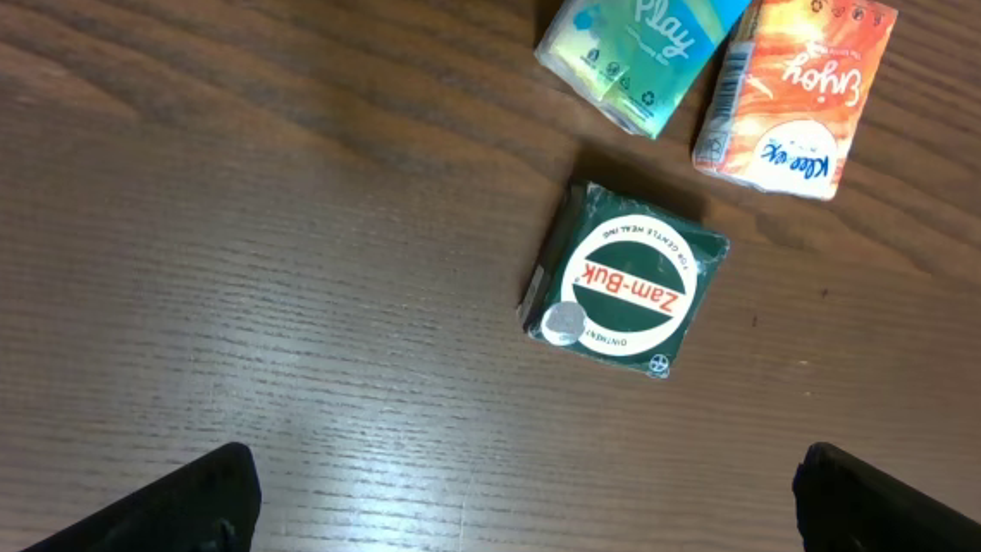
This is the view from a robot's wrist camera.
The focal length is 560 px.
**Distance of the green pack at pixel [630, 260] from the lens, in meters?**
About 0.206 meters.

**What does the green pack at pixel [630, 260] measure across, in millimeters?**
About 64 millimeters across.

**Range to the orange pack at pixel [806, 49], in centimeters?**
20.0 centimeters from the camera.

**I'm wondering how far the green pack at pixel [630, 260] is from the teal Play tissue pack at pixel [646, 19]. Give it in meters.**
My estimate is 0.081 meters.

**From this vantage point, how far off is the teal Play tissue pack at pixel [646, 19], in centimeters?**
About 18.1 centimeters.

